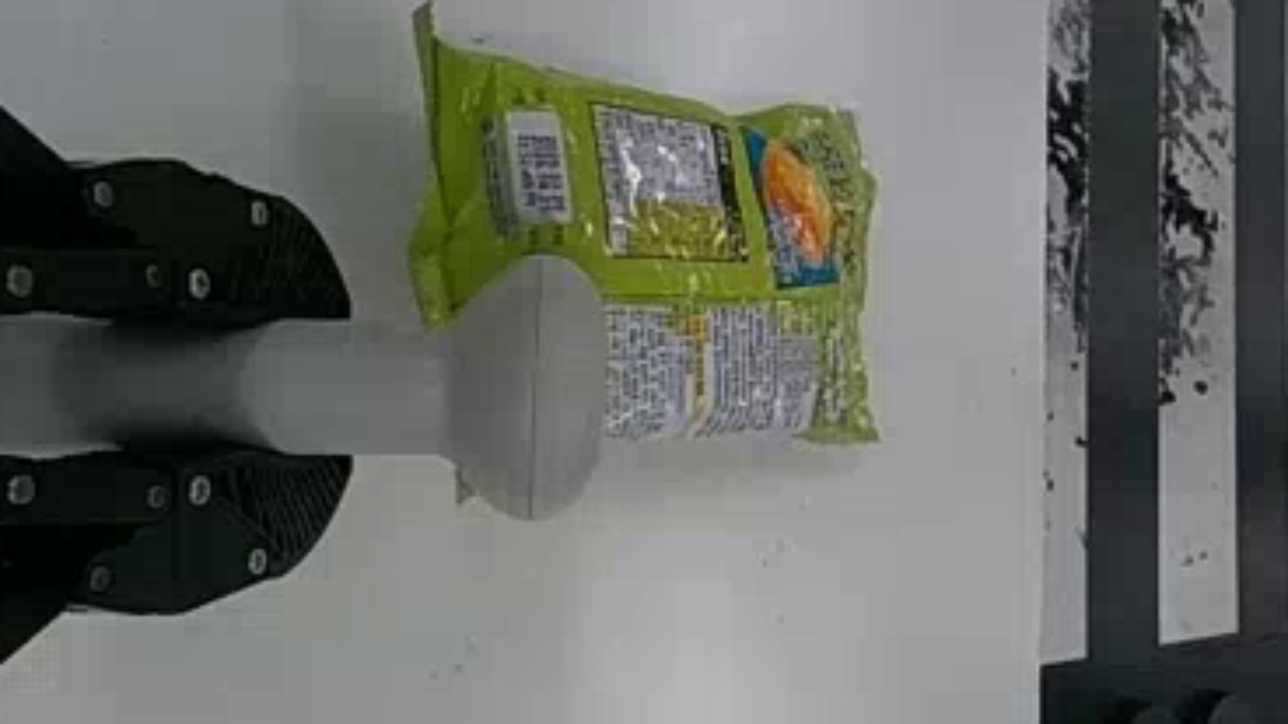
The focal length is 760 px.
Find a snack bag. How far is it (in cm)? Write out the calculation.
Position in the image: (705, 204)
Edges: (639, 439), (649, 93)
Size in the image = √((649 − 639)² + (439 − 93)²) = 346 px
Real size ≈ 13.2 cm
Depth = focal length × real size / size in the image = 760 × 13.2 / 346 = 29.0 cm
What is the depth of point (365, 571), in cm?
28.4
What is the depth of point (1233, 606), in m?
2.08
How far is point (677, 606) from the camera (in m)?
0.35
